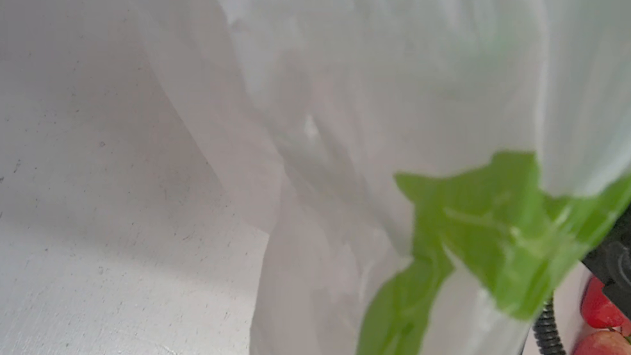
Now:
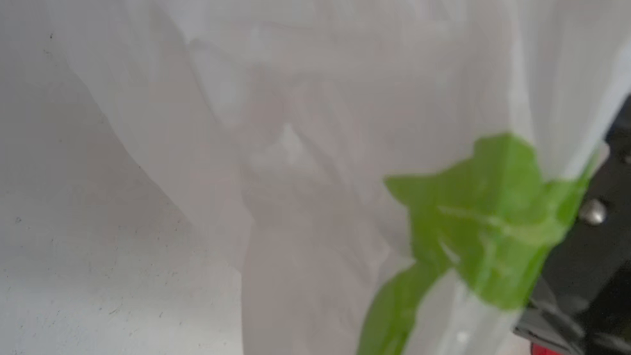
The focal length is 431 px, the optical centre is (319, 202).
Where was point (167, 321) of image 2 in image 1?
[234, 249]
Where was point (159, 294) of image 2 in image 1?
[227, 223]
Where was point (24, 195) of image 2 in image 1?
[106, 120]
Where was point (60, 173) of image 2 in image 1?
[138, 101]
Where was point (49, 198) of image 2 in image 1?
[128, 124]
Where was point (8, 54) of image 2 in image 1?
out of view
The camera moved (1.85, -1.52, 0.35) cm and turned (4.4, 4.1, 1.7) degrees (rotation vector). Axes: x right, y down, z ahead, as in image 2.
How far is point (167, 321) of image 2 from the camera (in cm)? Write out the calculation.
In image 1: (234, 249)
Lens distortion: small, but non-square pixels can throw off triangulation
Depth ≈ 23.7 cm
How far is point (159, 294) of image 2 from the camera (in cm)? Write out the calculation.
In image 1: (227, 223)
Lens distortion: small
With the camera's turn undone = (227, 223) rotated by (-4.4, -4.1, -1.7) degrees = (195, 260)
Disparity in x = 195 − 159 = 36 px
Pixels from centre = 195 − 319 = -124 px
Depth = (focal length × move right − pixels from centre × move ahead) / disparity = (431 × 1.85 − (-124) × 0.35) / 36 = (797.35 − (-43.4)) / 36 = 840.75 / 36 = 23.4 cm
